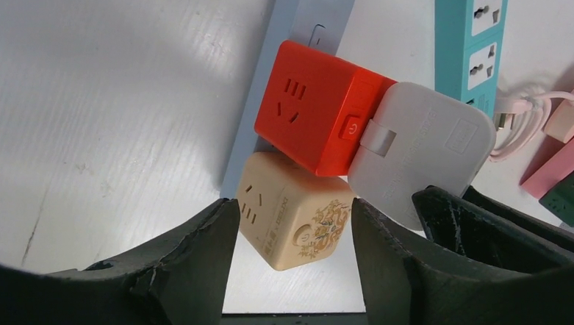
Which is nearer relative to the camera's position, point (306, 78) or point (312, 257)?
point (306, 78)

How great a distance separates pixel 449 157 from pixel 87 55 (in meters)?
0.198

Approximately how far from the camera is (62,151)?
200mm

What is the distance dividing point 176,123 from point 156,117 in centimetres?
1.3

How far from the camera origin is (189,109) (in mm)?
222

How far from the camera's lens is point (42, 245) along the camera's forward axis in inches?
8.72

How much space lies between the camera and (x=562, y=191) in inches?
18.10

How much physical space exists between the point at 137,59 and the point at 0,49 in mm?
62

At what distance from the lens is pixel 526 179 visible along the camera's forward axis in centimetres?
50.3

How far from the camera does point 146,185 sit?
0.764 ft

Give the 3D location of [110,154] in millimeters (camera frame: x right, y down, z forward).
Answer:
(-115, -6, 213)

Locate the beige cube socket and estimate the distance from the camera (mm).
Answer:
(292, 229), 184 mm

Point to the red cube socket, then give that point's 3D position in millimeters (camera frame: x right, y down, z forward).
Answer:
(311, 115), at (13, -26, 171)

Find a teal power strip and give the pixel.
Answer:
(468, 37)

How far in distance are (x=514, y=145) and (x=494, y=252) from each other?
1.203 ft

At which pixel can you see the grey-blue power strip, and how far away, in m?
(304, 16), 0.199 m

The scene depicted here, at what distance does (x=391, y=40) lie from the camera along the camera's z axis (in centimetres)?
26.8

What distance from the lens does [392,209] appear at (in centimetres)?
15.7

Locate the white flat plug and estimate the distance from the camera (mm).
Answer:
[421, 151], 150 mm

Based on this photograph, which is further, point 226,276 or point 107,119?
point 107,119

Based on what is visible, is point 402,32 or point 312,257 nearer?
point 312,257

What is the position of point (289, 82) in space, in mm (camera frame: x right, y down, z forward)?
(2, -46, 182)
